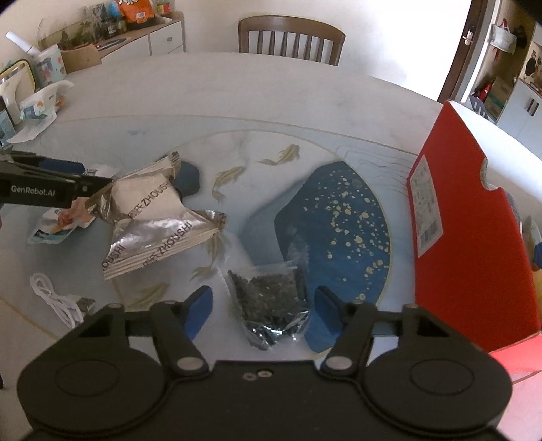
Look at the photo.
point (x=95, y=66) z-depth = 48.9 centimeters.
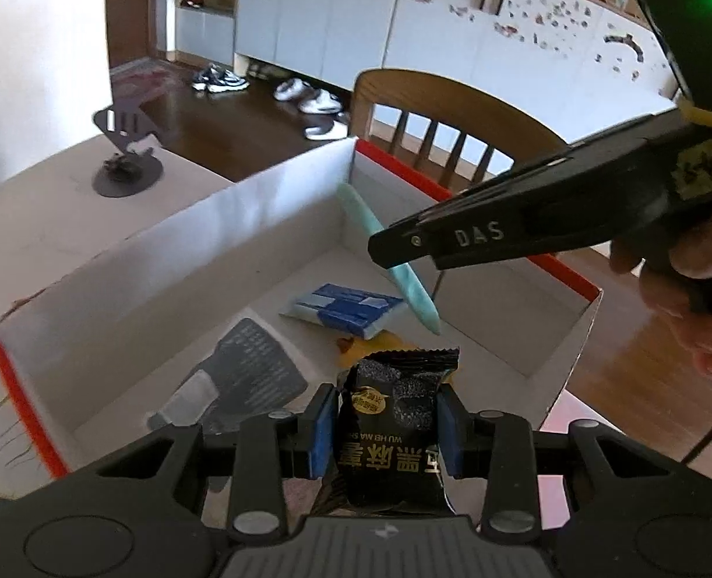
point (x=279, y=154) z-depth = 191.0 centimeters.
